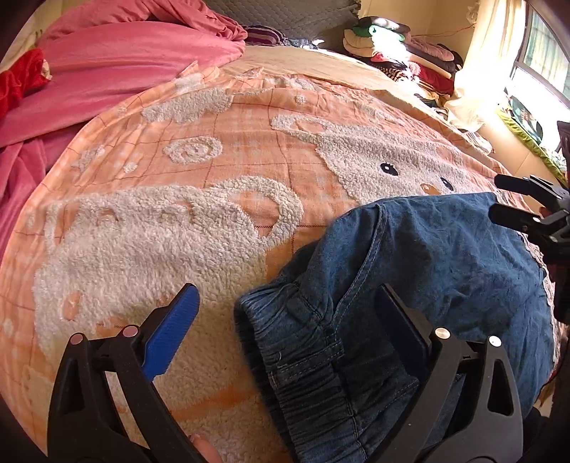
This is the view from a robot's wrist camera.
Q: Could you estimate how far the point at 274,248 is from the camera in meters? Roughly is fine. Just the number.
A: 0.15
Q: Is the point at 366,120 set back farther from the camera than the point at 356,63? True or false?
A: False
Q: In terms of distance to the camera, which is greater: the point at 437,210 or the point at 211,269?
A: point at 437,210
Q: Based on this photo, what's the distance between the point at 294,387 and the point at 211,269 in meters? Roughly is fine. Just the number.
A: 0.09
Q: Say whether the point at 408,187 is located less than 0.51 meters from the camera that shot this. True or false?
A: True
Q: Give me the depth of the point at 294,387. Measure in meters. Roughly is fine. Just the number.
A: 0.09
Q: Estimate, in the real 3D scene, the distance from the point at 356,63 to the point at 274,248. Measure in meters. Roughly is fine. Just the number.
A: 1.33
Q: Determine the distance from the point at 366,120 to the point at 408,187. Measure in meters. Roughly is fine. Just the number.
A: 0.18
